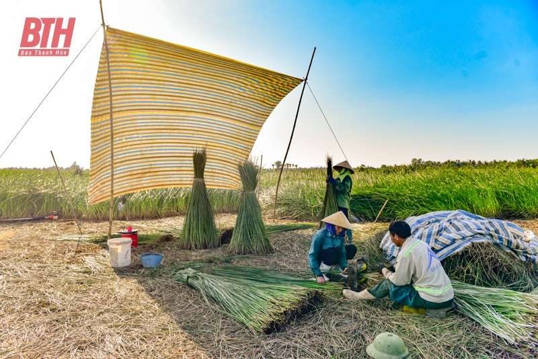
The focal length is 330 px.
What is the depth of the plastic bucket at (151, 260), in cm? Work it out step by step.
Edge pixels: (139, 257), (163, 257)
Actual size ≈ 28.7 cm
Size in pixels = 163 − 139 = 24 px
Distance = focal length × actual size ÷ size in pixels = 330 × 28.7 ÷ 24 = 394.6 cm
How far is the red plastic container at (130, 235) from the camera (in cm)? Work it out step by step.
Edge pixels: (121, 231), (136, 246)
Actual size ≈ 33.2 cm
Size in pixels = √((136 − 121)² + (246 − 231)²) = 21 px
Distance = focal length × actual size ÷ size in pixels = 330 × 33.2 ÷ 21 = 521.7 cm
